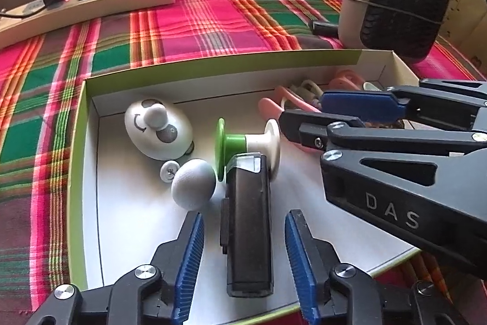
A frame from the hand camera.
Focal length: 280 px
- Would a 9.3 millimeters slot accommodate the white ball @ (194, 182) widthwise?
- No.
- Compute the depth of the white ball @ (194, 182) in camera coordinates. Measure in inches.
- 5.0 inches.
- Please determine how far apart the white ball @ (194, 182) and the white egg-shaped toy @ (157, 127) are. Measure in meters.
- 0.041 meters.
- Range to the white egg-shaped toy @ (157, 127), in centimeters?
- 14.6 centimeters.
